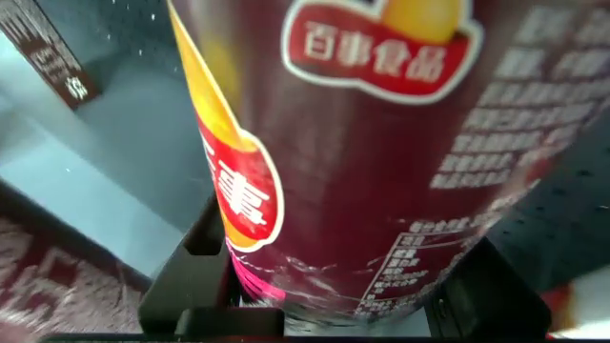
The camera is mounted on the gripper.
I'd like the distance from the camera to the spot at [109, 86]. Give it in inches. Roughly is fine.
Around 17in.
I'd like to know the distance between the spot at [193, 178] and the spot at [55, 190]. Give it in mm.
Roughly 155mm in a straight line.
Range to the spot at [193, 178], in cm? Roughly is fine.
About 35cm from the camera.
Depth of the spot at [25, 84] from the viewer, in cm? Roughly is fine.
Somewhere near 45cm.
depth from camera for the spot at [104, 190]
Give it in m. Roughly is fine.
Around 0.35m.
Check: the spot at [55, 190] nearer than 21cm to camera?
nope
